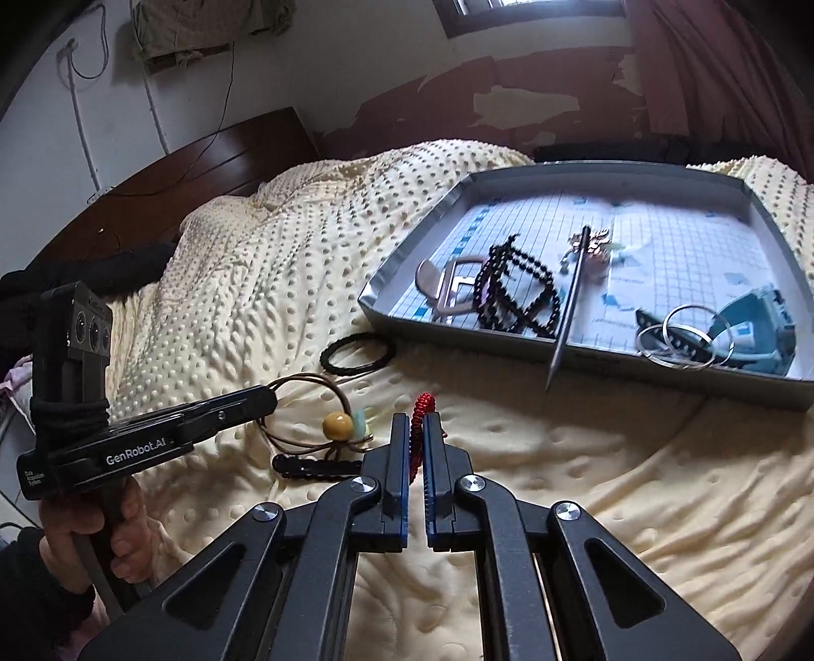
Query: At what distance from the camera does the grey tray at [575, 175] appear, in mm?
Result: About 273 mm
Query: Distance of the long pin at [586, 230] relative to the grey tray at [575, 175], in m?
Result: About 0.120 m
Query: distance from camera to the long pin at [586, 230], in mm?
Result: About 211 mm
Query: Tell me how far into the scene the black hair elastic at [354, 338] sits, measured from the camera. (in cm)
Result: About 25.4 cm
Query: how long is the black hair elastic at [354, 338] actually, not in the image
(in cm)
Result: About 6.1 cm
